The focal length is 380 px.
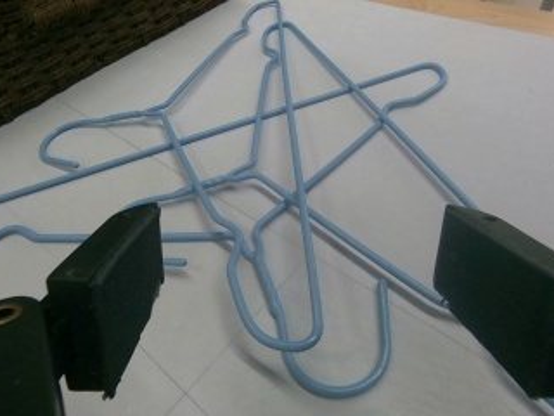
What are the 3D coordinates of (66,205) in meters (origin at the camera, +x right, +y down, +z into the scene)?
(-0.141, -0.002, 0.247)

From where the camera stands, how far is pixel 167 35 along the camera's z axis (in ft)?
1.294

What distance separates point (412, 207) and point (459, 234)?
0.140m

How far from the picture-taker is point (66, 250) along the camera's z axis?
0.222 m

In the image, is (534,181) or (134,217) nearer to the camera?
(134,217)

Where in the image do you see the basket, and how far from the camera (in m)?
(2, 59), 0.293 m

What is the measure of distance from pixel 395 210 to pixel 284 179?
0.234 feet

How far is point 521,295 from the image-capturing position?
0.231 feet

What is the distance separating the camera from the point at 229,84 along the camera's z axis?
0.325m

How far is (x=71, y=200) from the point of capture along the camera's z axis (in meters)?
0.250

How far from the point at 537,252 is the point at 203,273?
0.533 ft

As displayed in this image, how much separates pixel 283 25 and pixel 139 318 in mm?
374

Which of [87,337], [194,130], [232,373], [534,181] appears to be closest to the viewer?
[87,337]

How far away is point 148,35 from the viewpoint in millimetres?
382

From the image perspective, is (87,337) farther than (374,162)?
No

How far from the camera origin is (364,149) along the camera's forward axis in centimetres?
25.6

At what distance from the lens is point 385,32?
359 mm

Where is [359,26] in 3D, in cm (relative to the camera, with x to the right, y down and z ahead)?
(8.0, -17.8, 37.0)
